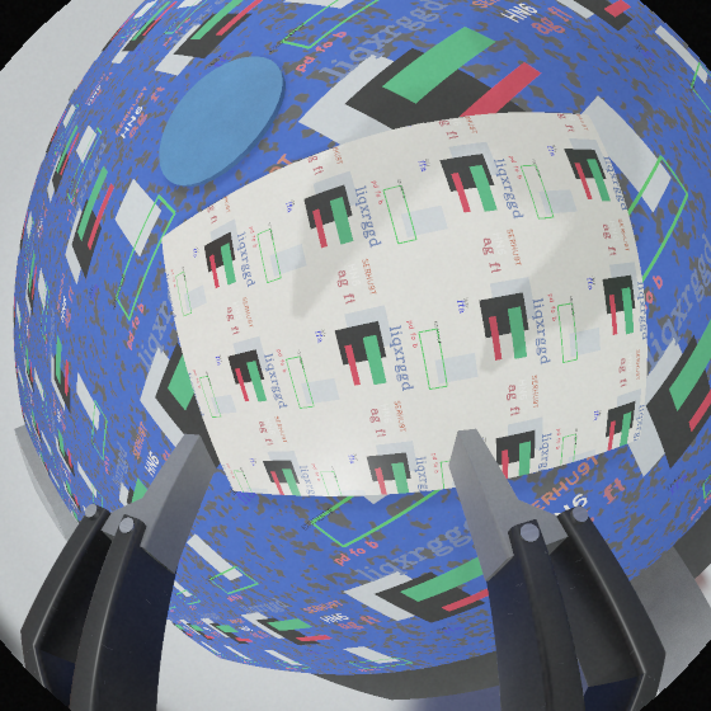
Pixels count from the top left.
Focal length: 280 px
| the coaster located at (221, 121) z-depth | 11.1 cm. |
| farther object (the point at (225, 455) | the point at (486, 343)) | The point at (225, 455). |
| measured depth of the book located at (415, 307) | 10.4 cm. |
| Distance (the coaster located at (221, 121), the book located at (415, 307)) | 15.5 cm. |
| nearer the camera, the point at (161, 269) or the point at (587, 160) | The point at (587, 160). |
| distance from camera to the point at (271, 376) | 12.6 cm. |
